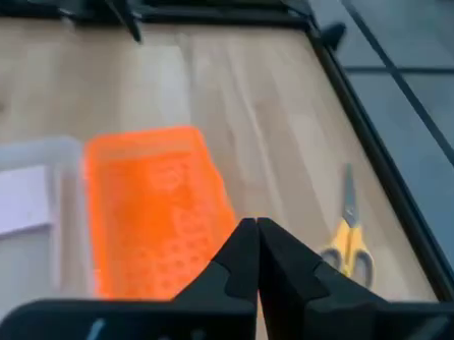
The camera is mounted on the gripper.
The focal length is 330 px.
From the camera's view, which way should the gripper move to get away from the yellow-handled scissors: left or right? Left.
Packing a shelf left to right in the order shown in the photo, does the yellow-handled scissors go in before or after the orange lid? After.
